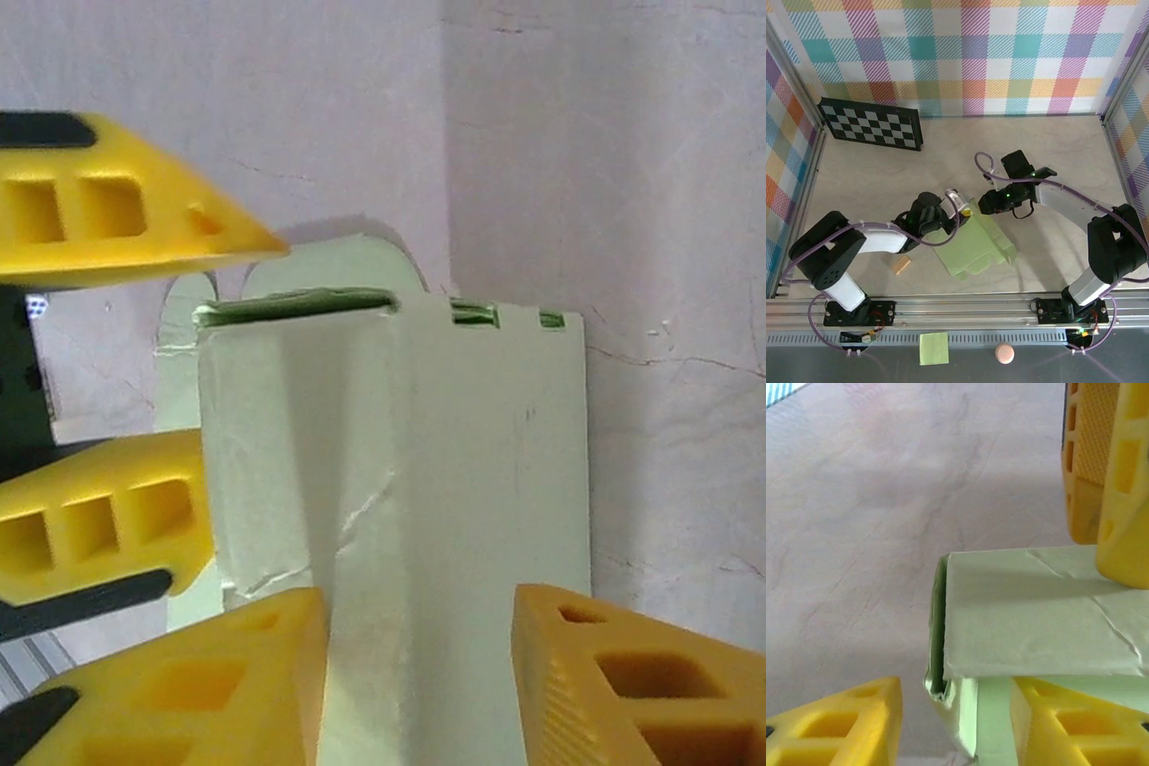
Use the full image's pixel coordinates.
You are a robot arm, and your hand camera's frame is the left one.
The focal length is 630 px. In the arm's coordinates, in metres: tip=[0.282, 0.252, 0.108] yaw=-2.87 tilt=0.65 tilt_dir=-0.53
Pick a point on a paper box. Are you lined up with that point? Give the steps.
Paper box: at (432, 463)
Going straight down, the gripper lands at: (417, 622)
Error right in the image: about 0.001 m
Error up in the image: about 0.023 m
Image right, in the arm's axes = (cos(yaw), sin(yaw)) = (cos(-2.87), sin(-2.87)) = (-0.963, -0.268)
Image up, in the arm's axes = (-sin(yaw), cos(yaw)) = (0.268, -0.963)
Move = error right * image right + error up * image up = 0.001 * (-0.963, -0.268) + 0.023 * (0.268, -0.963) = (0.005, -0.022) m
New position = tip + move = (0.282, 0.252) + (0.005, -0.022) = (0.287, 0.230) m
Length of the move = sqrt(0.005^2 + (-0.022)^2) = 0.023 m
Lined up (within 0.02 m)? 0.023 >= 0.02, so no
